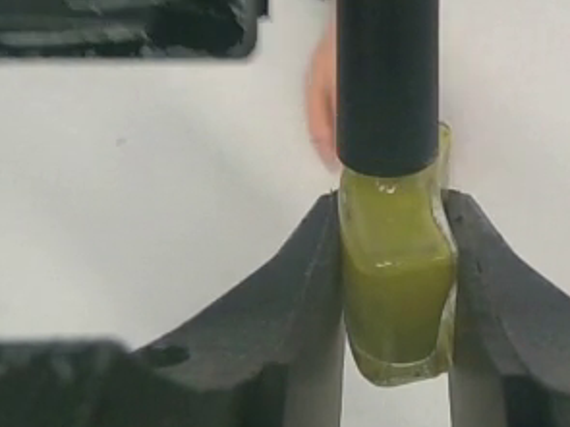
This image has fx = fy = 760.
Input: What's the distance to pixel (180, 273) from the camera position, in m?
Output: ~0.507 m
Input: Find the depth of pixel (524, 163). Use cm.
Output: ~51.3 cm
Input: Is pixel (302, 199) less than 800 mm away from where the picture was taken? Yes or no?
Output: yes
